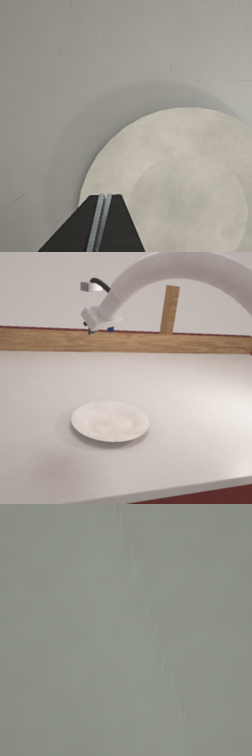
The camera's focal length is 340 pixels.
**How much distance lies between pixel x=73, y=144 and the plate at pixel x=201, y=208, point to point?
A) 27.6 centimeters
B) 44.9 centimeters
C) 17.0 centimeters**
C

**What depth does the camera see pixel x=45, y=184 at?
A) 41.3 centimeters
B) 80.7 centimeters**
A

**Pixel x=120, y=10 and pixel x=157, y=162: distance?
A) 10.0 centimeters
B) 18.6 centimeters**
B

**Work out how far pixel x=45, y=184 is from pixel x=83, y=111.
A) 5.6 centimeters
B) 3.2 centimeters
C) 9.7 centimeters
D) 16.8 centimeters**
C

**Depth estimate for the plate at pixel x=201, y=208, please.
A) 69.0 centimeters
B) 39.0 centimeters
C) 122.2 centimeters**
B

